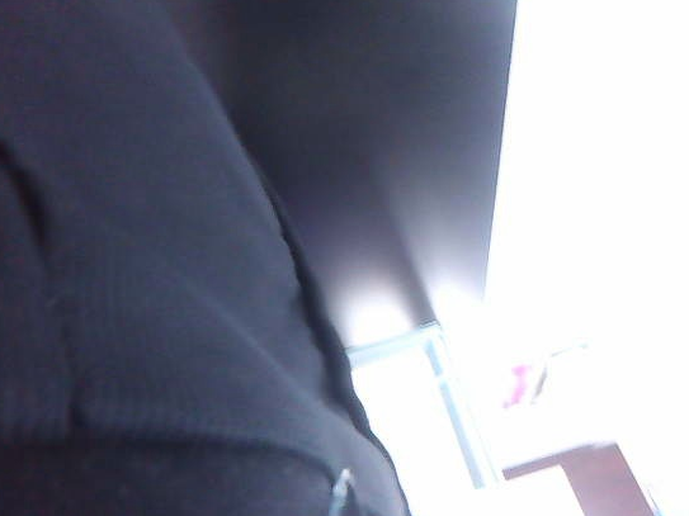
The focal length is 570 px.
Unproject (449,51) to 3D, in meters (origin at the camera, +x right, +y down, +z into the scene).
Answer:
(0.085, -0.166, 0.463)

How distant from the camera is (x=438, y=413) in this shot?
881 mm

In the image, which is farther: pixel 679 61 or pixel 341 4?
pixel 679 61

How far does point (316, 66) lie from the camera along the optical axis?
0.45 meters

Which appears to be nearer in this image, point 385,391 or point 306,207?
point 306,207

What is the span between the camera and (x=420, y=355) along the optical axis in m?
0.94

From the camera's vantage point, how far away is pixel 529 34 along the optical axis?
559 mm

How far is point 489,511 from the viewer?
713 millimetres

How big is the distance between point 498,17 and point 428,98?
0.08 meters

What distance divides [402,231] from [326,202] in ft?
0.36

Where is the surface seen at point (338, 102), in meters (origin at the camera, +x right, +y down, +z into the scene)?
(-0.005, -0.128, 0.477)

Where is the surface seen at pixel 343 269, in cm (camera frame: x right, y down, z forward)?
(-0.1, 1.3, 66.2)

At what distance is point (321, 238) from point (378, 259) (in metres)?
0.09

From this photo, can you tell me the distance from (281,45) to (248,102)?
0.179ft

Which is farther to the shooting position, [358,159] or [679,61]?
[679,61]

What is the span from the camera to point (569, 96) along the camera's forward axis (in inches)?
25.26

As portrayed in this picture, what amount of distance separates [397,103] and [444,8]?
8.5 centimetres

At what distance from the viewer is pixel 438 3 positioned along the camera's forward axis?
428mm

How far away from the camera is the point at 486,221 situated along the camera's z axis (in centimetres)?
65.7

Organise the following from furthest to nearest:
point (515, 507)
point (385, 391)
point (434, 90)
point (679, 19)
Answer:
point (385, 391)
point (515, 507)
point (679, 19)
point (434, 90)

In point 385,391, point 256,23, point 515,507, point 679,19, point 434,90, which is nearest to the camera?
point 256,23

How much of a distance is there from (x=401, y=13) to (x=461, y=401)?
24.04 inches

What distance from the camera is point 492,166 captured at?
58.4cm
